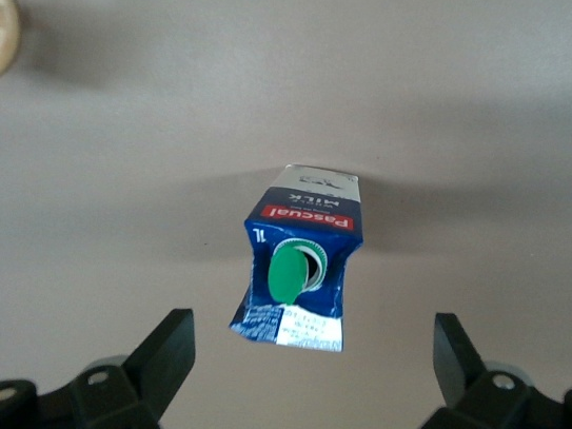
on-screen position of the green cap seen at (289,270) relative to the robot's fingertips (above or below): above
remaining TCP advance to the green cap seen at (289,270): 6.3 cm
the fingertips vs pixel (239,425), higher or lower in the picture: higher
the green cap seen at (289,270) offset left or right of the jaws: 1.8 cm to the left
